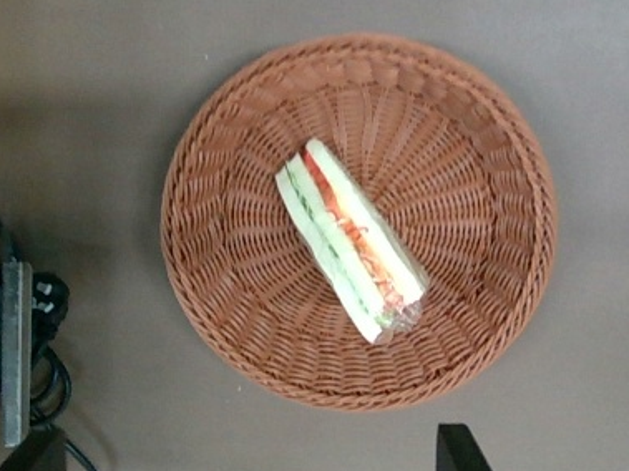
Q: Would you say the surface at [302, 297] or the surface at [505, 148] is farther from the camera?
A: surface at [302, 297]
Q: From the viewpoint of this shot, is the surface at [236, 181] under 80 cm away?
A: yes
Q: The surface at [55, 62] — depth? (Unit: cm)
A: 51.4
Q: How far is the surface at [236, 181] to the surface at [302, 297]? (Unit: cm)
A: 11.2
